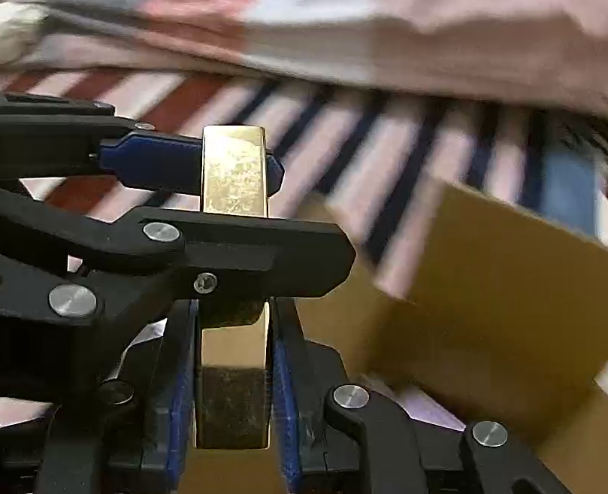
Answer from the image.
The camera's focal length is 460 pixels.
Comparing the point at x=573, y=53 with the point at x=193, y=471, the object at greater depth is the point at x=573, y=53.
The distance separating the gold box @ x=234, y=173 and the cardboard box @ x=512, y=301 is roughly 0.162 meters.
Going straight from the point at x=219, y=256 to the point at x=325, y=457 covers 0.041 meters.
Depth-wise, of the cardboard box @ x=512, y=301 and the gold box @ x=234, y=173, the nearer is the gold box.
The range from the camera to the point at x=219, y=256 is 0.083 meters.
